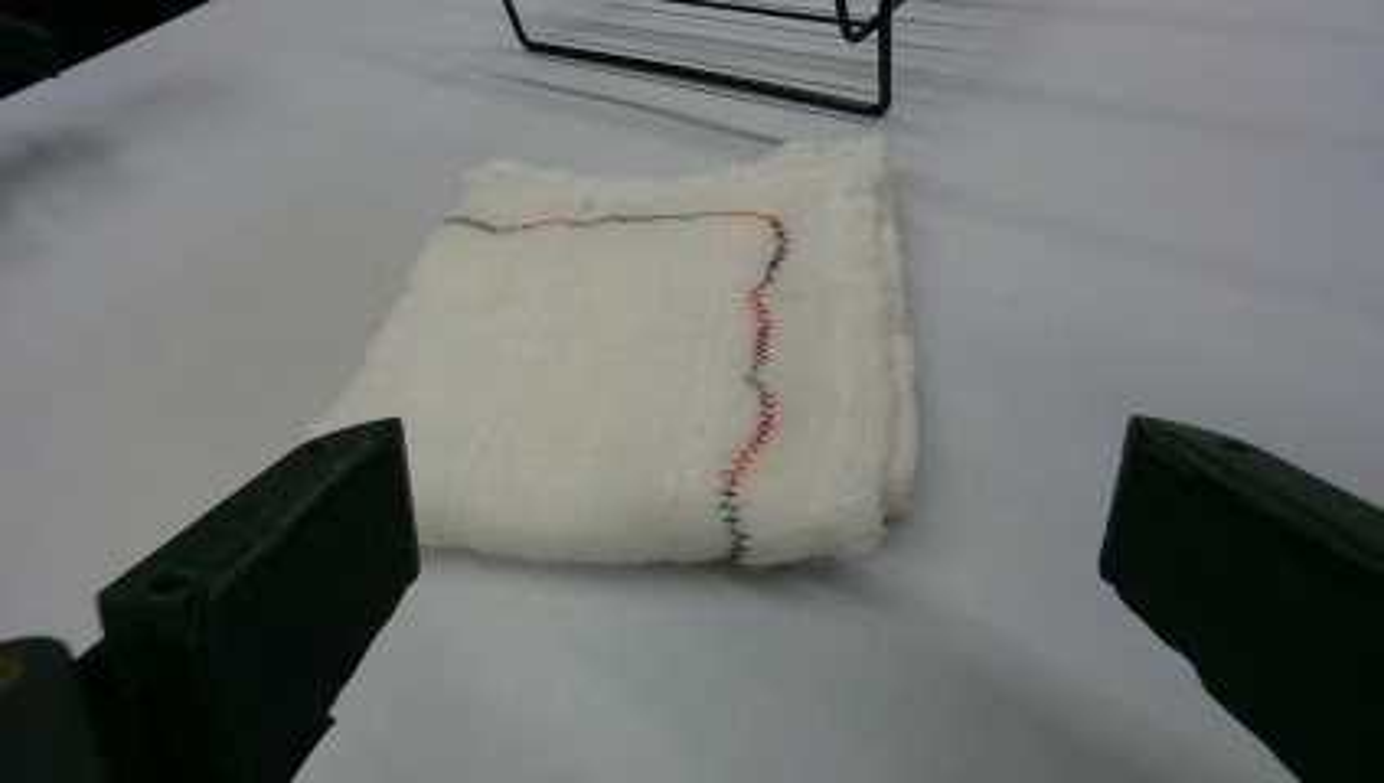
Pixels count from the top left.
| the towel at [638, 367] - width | 14.9 cm |
